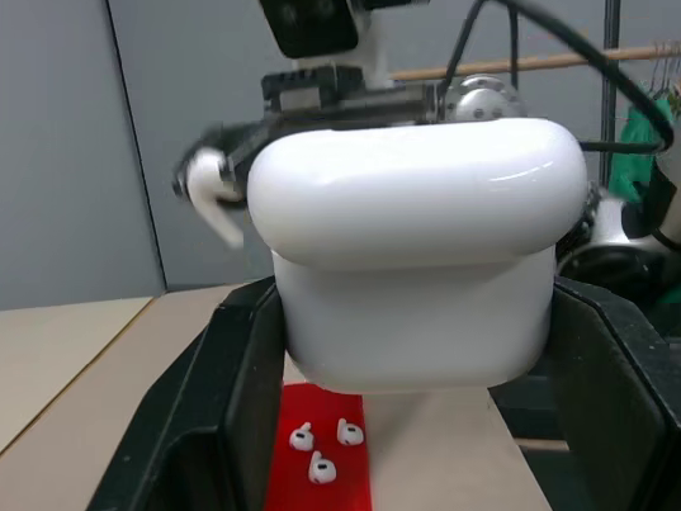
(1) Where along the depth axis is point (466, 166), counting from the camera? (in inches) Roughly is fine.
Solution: 3 inches
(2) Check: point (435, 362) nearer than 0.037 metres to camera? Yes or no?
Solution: no
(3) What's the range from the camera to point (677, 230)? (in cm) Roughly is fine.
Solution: 29 centimetres
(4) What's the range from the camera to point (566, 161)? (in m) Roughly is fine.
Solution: 0.07 metres
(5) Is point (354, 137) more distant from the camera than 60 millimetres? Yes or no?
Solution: yes
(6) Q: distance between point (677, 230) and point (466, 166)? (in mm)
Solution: 291 millimetres
